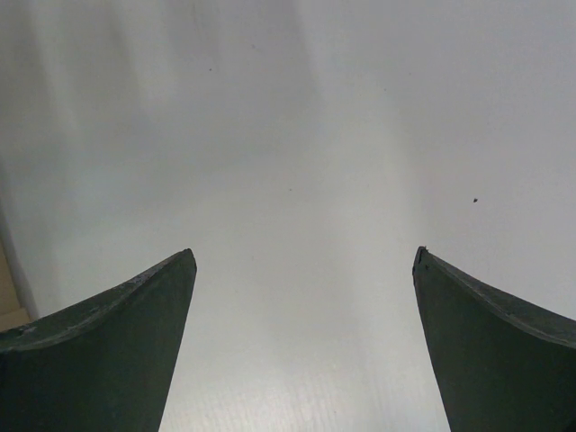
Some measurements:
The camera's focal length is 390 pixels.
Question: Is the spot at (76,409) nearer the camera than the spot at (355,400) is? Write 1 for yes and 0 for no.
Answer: 1

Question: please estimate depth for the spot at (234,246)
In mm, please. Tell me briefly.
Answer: Around 248 mm.

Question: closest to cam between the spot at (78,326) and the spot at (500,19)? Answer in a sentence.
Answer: It looks like the spot at (78,326) is nearer.

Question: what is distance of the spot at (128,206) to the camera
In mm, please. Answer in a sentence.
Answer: The camera is 253 mm from the spot at (128,206).

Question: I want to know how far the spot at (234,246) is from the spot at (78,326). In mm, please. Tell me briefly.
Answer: Close to 165 mm.

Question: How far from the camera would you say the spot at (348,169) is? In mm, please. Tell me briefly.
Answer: 241 mm.

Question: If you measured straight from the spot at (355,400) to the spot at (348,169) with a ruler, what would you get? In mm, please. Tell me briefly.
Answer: Approximately 147 mm.

